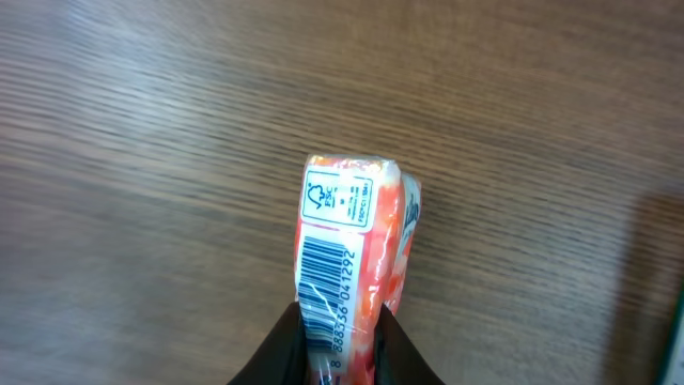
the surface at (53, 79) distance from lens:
139 millimeters.
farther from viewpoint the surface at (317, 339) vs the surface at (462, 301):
The surface at (462, 301).
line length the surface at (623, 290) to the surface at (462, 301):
69 millimeters.
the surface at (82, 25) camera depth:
138 millimeters.
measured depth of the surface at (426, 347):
146 millimeters.
